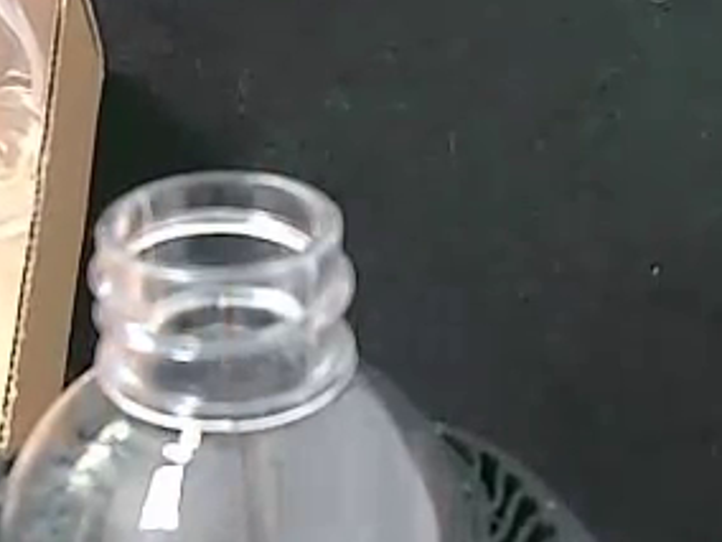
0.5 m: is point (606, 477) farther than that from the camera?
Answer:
no
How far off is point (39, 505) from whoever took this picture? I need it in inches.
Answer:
That's 4.2 in.
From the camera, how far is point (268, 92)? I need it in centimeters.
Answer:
27.2 cm.
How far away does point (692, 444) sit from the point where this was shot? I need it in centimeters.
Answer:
About 24.7 cm from the camera.
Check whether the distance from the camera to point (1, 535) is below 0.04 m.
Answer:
no
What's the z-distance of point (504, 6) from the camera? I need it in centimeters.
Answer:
Close to 28.2 cm.
